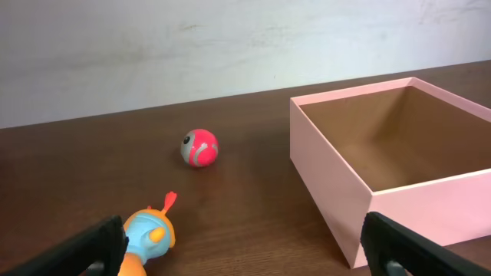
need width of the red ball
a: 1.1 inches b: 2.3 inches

b: 2.3 inches

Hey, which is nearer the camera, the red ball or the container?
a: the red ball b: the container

b: the container

